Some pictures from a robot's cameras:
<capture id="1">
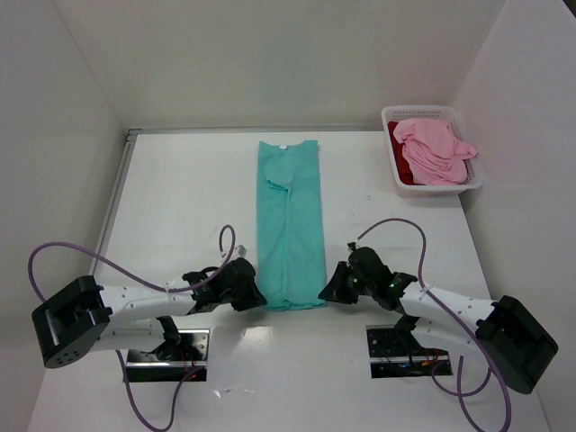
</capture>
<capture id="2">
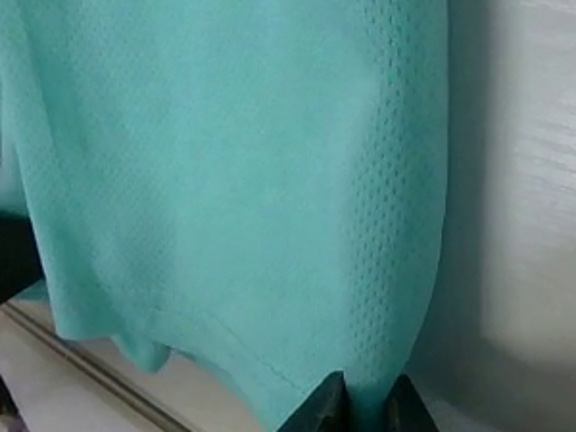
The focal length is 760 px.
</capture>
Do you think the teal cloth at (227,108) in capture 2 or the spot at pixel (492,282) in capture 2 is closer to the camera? the spot at pixel (492,282) in capture 2
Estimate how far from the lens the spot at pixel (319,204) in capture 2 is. 13.9 centimetres
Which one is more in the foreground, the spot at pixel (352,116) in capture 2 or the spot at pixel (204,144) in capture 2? the spot at pixel (352,116) in capture 2
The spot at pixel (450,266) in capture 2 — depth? 13.0 centimetres
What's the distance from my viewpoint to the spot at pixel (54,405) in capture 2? 37.1 centimetres
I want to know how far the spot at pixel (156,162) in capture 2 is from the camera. 17.8 centimetres
